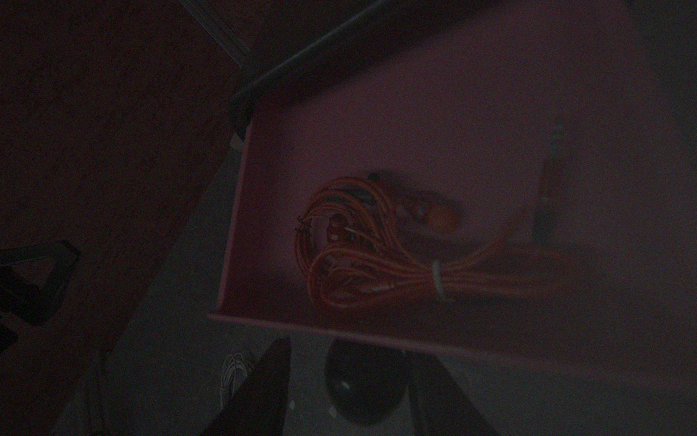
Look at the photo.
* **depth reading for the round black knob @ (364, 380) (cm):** 8.0
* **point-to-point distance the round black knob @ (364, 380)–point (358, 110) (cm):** 12.8
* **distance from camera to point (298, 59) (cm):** 11.9
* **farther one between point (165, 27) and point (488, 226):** point (165, 27)
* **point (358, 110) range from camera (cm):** 14.7
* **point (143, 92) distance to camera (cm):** 52.5
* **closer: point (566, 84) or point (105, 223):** point (566, 84)
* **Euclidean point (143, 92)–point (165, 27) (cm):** 14.2
